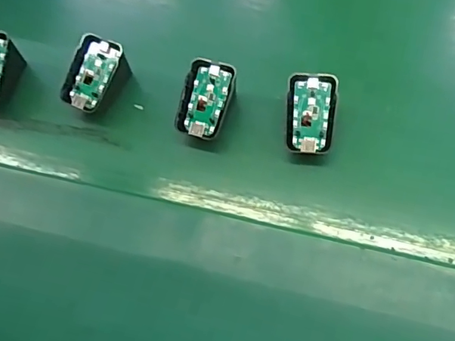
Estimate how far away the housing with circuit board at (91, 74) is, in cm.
43.3
